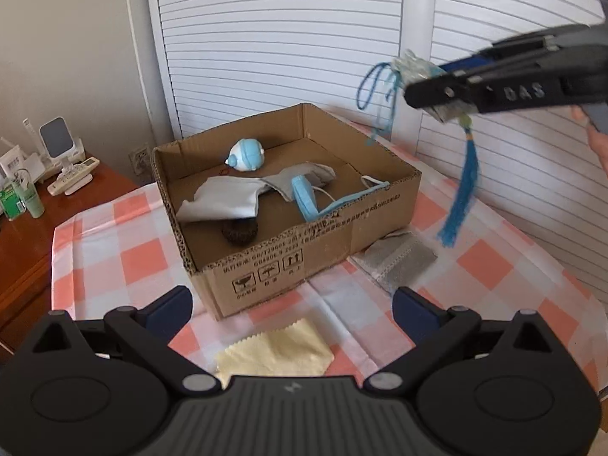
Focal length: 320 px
<question>If the blue face mask slid into the grey pouch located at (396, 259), which way would the grey pouch get knocked from the camera's view, right or left? Return JSON.</question>
<answer>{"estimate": "right"}</answer>
<question>Looking through the camera, which side of the blue-and-white round toy does the grey pouch sit on, left or right? Return JSON.</question>
<answer>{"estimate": "right"}</answer>
